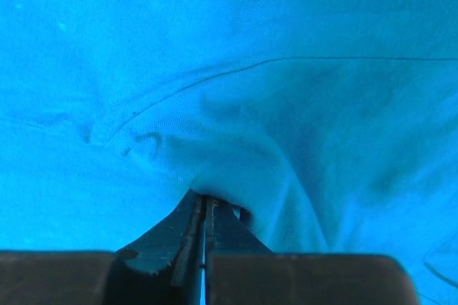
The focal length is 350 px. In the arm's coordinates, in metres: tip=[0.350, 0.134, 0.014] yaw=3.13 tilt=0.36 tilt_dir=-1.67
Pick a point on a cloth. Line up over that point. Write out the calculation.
Cloth: at (221, 159)
Spot straight below the gripper: (207, 191)
Error right in the picture ~ 0.006 m
Error up in the picture ~ 0.018 m
Picture right, in the arm's axes = (cos(yaw), sin(yaw)) = (cos(3.13), sin(3.13)) = (-1.000, 0.012)
Picture up, in the arm's axes = (-sin(yaw), cos(yaw)) = (-0.012, -1.000)
Move = error right * picture right + error up * picture up = 0.006 * (-1.000, 0.012) + 0.018 * (-0.012, -1.000) = (-0.006, -0.018) m
Target = tip + move = (0.350, 0.134) + (-0.006, -0.018) = (0.344, 0.116) m
Distance to move = sqrt((-0.006)**2 + (-0.018)**2) = 0.019 m
Lined up to begin with (within 0.02 m)? 0.019 < 0.02, so yes
